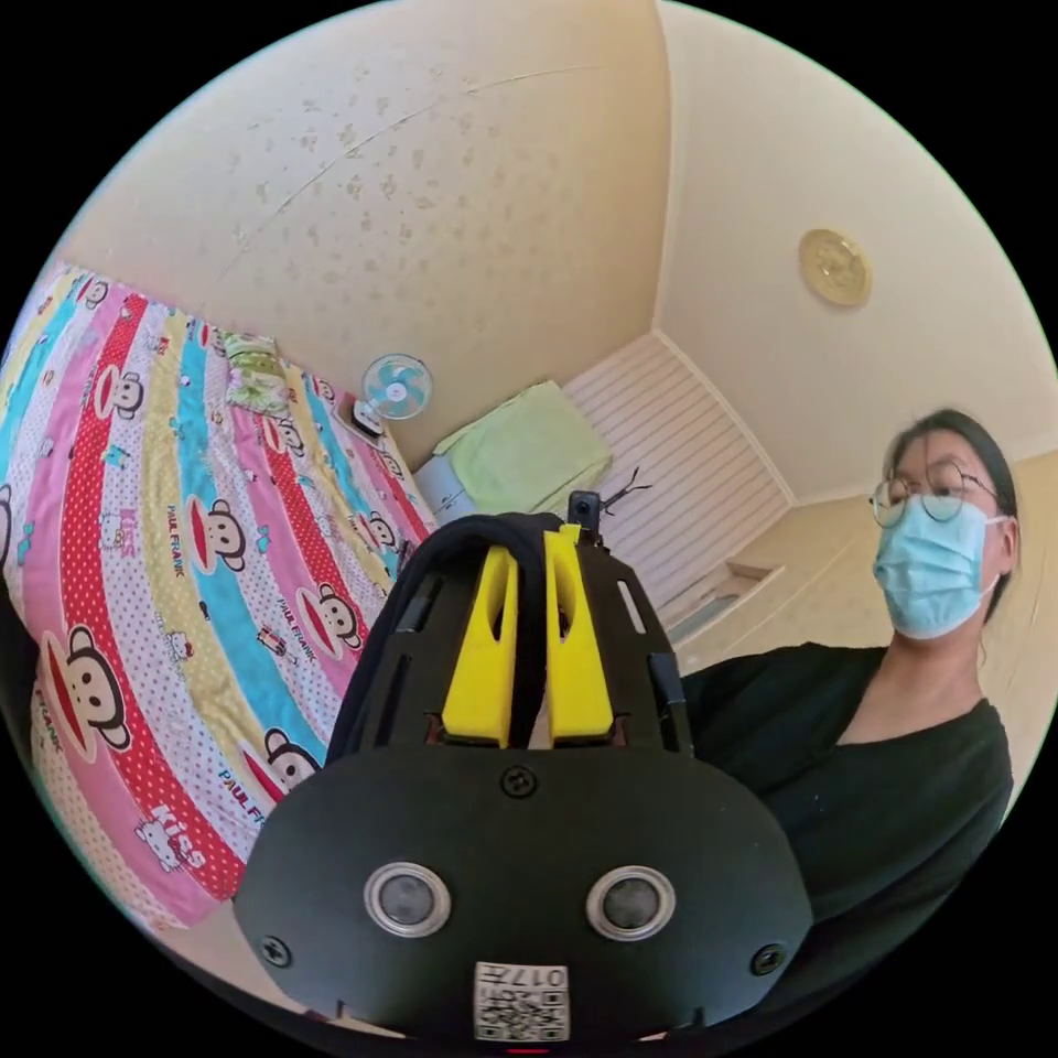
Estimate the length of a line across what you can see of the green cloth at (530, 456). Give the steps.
Real size ≈ 93.2 cm
Edge pixels: (472, 500), (583, 417)
Size in pixels = √((583 − 472)² + (500 − 417)²) = 139 px
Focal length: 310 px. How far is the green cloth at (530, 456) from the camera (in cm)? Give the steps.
Depth = focal length × real size / size in pixels = 310 × 93.2 / 139 = 207.9 cm
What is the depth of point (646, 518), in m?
2.017
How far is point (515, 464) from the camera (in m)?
1.954
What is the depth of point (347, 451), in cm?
97.6
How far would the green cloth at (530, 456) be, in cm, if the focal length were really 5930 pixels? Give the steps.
Depth = focal length × real size / size in pixels = 5930 × 93.2 / 139 = 3976.1 cm
